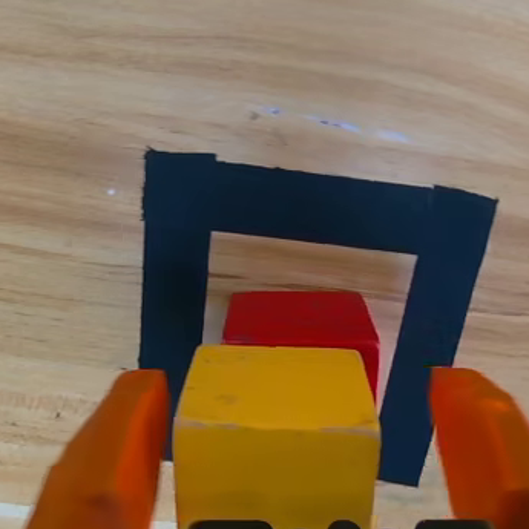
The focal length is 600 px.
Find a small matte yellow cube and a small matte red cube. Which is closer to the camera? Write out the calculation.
Small matte yellow cube: pixel (278, 443), depth ≈ 11.3 cm
Small matte red cube: pixel (301, 319), depth ≈ 16.3 cm
Depths: 11.3 < 16.3
Closer: small matte yellow cube
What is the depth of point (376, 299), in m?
0.19
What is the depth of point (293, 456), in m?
0.11
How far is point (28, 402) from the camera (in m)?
0.20
